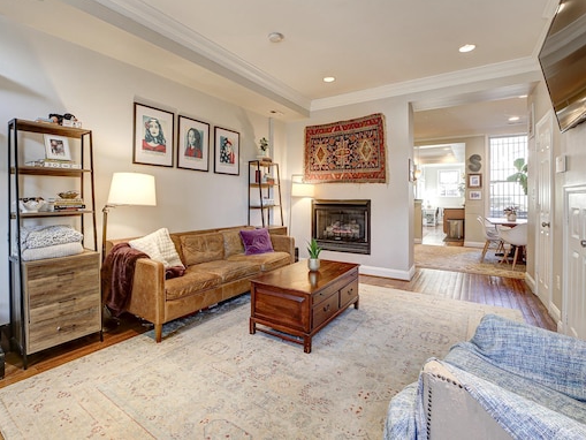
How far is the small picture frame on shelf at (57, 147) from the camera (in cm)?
269.7
